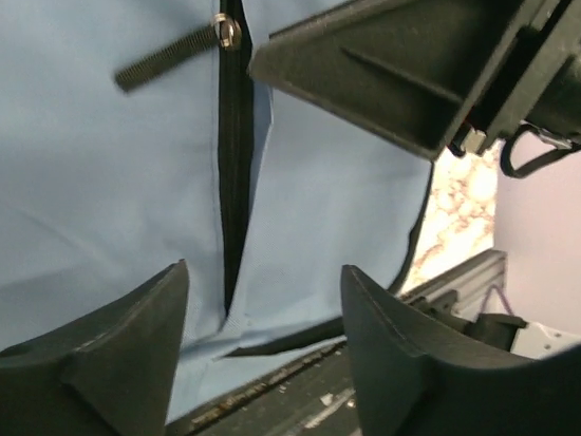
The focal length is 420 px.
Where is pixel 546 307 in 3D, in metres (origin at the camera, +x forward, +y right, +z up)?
(0.773, 0.478, -0.168)

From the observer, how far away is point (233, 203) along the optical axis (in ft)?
0.839

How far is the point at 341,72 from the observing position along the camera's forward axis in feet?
0.523

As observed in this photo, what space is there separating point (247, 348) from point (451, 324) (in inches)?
15.22

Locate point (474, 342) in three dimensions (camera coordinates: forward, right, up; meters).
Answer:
(0.084, 0.037, -0.025)

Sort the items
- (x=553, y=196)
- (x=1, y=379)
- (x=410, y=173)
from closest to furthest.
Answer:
(x=1, y=379) < (x=410, y=173) < (x=553, y=196)

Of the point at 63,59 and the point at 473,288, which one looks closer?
the point at 63,59

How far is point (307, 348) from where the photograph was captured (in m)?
0.330

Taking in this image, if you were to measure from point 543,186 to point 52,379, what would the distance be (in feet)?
2.746

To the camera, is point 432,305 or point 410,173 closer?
point 410,173

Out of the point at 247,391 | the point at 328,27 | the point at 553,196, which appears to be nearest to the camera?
the point at 328,27

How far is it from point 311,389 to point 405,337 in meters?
0.405

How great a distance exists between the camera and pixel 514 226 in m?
0.783

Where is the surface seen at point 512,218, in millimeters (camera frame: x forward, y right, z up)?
(783, 419, 0)

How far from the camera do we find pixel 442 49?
150mm

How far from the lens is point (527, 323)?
1.603 feet

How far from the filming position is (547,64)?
0.147m

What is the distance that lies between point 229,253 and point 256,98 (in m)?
0.098

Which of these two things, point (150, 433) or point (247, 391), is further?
point (247, 391)

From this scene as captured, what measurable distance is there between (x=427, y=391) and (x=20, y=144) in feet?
0.595

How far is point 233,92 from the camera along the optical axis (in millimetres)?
240

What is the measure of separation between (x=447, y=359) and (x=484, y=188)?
72.6 centimetres

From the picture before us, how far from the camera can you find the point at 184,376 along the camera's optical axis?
0.867 ft
